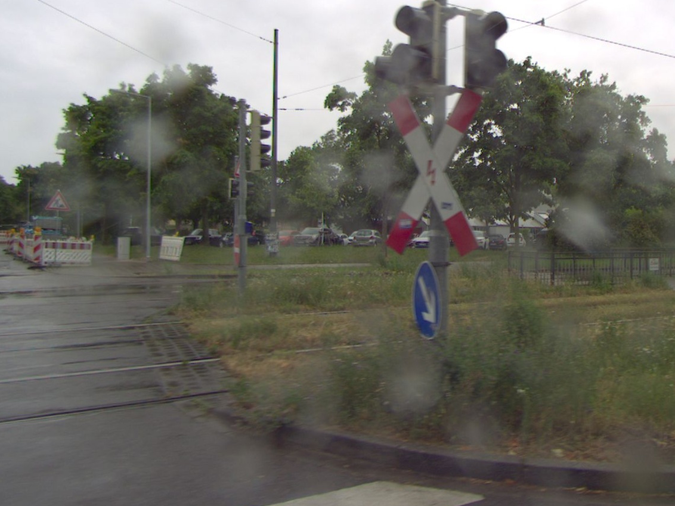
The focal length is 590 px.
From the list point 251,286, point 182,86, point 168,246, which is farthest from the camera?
point 182,86

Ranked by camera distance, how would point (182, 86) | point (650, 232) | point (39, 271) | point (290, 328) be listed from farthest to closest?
point (650, 232)
point (182, 86)
point (39, 271)
point (290, 328)

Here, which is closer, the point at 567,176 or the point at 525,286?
the point at 525,286

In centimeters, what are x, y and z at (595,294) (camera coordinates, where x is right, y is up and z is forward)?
(551, -86, 1197)

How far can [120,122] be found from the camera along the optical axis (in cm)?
3392

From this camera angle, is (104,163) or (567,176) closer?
(567,176)

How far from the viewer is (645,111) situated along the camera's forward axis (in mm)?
30073

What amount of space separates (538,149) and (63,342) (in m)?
22.1

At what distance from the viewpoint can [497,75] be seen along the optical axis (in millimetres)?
4207

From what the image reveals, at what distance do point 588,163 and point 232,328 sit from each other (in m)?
24.7

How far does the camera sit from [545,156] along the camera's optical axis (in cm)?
2674

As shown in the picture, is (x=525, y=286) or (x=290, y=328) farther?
(x=525, y=286)

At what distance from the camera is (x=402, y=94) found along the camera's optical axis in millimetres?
4607

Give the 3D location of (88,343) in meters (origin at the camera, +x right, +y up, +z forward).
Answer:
(-10.15, -3.58, 26.28)

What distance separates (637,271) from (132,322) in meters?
12.5

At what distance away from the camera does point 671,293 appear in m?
11.4

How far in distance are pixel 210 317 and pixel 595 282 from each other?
31.7ft

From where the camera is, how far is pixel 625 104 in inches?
1139

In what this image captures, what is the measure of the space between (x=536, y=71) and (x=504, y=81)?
26cm

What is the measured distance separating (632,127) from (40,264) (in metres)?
27.3

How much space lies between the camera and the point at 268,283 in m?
12.5

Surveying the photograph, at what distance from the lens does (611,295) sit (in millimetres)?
12020

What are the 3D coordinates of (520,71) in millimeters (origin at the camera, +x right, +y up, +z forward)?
(1354, 1292, 4161)
